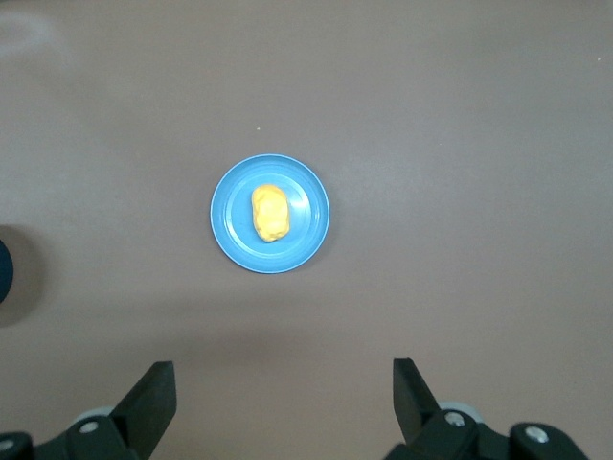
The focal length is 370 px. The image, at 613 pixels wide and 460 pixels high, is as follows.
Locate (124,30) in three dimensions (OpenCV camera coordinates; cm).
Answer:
(-31.9, -34.8, 63.3)

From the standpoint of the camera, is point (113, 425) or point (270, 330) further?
point (270, 330)

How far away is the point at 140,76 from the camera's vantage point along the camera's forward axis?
634 mm

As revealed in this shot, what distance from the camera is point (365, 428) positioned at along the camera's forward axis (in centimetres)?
63.9

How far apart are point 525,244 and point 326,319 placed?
37.0 cm

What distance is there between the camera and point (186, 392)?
635 mm

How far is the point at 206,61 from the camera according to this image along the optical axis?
0.635 metres

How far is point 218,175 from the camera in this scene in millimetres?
636

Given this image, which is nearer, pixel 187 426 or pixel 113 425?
pixel 113 425

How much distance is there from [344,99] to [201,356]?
50.6cm

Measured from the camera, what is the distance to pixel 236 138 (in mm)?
636

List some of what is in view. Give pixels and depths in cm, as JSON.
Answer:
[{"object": "potato", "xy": [270, 212], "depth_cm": 59.0}]

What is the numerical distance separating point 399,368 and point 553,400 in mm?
681

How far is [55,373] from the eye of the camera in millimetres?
633

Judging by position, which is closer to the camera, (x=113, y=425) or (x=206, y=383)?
(x=113, y=425)

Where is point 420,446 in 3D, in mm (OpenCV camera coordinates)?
(28, 53, 90)

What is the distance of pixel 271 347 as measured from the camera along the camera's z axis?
63.7 cm

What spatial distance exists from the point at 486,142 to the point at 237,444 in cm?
67.8
